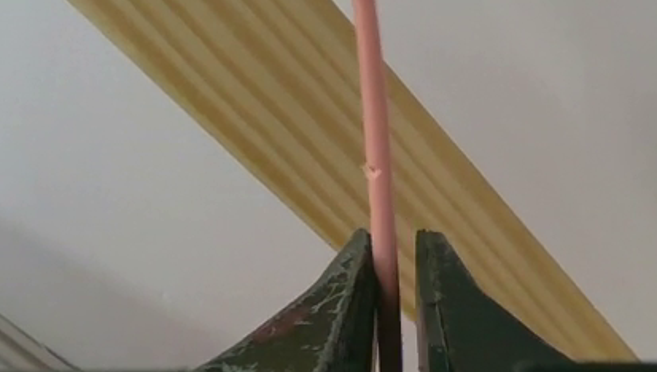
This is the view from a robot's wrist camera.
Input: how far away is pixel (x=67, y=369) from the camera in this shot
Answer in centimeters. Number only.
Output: 84.0
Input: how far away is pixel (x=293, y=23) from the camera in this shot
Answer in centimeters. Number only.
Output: 17.7
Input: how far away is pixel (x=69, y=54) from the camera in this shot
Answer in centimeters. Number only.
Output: 47.1
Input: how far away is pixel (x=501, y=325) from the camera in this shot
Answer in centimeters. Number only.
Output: 9.1
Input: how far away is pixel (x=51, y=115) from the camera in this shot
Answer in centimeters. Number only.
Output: 52.4
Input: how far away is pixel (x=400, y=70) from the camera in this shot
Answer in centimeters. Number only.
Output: 37.5
